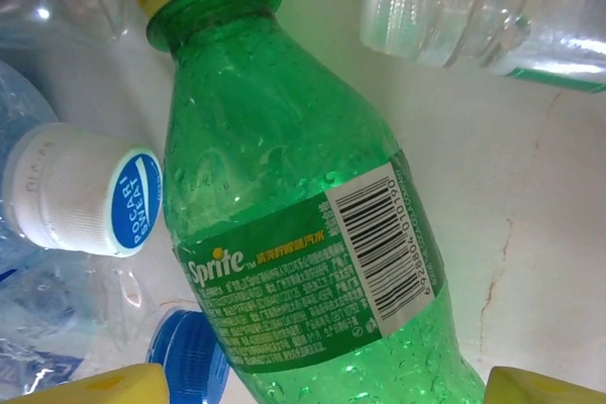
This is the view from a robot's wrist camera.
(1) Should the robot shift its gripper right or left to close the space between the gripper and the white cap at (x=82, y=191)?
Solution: Left
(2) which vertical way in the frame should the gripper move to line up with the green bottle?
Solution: Up
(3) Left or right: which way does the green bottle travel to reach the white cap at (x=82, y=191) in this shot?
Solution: Left
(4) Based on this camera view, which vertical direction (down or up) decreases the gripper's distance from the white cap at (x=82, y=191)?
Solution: Up
